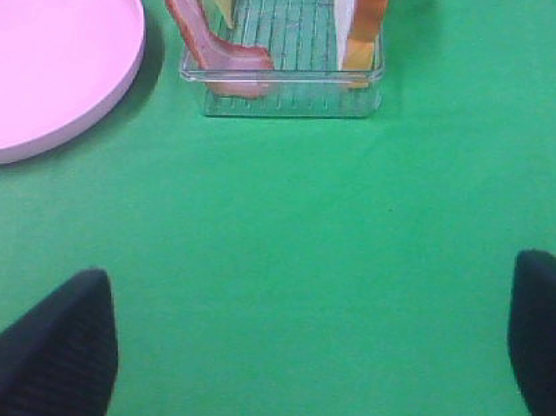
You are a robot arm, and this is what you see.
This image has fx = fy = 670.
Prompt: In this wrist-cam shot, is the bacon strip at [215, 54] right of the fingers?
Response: Nope.

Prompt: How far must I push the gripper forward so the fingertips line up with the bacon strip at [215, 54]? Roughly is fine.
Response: 36 centimetres.

